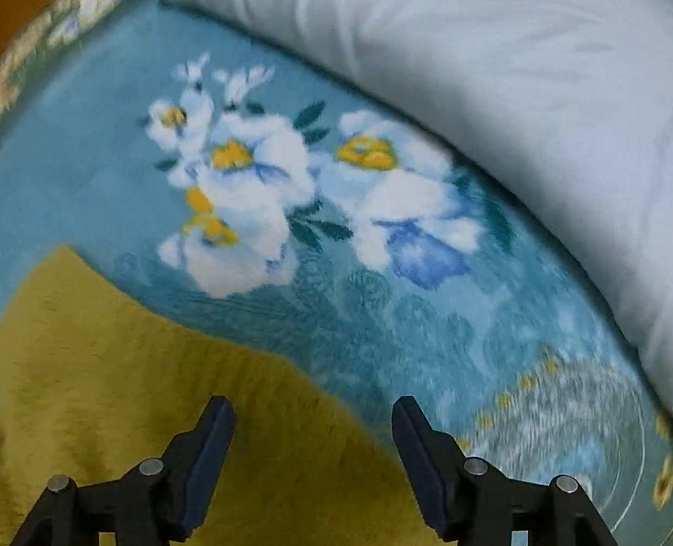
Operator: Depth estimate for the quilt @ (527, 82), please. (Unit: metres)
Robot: Approx. 0.129 metres
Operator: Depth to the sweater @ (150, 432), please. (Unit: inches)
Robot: Approx. 4.7 inches
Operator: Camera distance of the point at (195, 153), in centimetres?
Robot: Approx. 18.7 centimetres
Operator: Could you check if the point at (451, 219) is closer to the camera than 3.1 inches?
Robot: No
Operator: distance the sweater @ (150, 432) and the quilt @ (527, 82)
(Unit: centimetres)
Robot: Approx. 25.2 centimetres
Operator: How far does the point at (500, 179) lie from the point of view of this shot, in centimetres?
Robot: Approx. 14.6 centimetres
